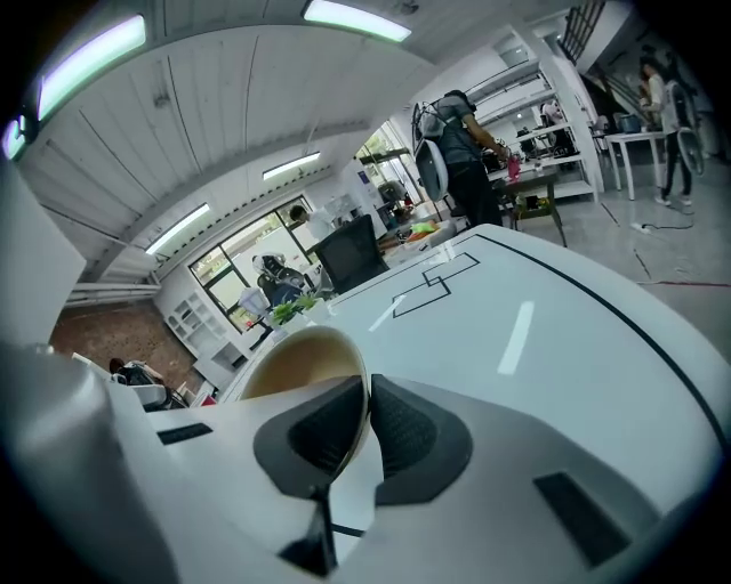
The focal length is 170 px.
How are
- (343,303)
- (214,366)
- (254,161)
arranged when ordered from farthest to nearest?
1. (214,366)
2. (254,161)
3. (343,303)

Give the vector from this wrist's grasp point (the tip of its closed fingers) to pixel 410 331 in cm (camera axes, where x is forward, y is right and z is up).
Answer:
(11.9, 6.7, 0.0)

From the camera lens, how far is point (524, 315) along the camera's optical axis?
0.138m

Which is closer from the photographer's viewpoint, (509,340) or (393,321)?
(509,340)

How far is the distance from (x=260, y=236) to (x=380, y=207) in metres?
3.628

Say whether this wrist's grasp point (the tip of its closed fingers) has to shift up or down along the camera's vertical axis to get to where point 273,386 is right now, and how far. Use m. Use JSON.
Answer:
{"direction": "down", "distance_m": 0.033}

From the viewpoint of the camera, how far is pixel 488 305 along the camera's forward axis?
0.181 metres

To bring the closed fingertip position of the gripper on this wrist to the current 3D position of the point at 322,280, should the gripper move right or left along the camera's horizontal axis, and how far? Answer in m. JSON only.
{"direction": "left", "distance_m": 0.401}

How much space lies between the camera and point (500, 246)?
0.252 meters

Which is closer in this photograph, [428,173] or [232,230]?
[428,173]

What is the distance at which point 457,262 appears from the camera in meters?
0.296

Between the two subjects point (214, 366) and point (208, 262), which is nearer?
point (214, 366)

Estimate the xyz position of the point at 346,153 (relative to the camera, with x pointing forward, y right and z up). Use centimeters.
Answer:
(374.3, -50.5, 359.7)

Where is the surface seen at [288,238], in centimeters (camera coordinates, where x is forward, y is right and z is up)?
(414.0, -201.0, 138.2)

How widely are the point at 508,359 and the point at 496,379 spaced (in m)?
0.022

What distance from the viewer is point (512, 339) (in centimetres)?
13.0

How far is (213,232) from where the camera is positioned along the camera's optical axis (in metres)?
2.971

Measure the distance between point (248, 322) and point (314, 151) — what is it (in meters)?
4.185

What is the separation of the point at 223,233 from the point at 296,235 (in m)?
1.818

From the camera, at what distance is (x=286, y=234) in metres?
4.105

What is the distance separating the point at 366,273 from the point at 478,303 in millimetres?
1145

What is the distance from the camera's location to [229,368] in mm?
3013

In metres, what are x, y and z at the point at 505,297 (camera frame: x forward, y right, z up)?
(0.172, 0.165, -0.006)

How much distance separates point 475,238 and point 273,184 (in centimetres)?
456.1

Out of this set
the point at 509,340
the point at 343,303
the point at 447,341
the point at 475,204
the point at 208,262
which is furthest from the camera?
the point at 208,262

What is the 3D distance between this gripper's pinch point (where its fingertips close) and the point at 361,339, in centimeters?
16.8

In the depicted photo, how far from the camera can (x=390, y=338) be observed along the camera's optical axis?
0.237m
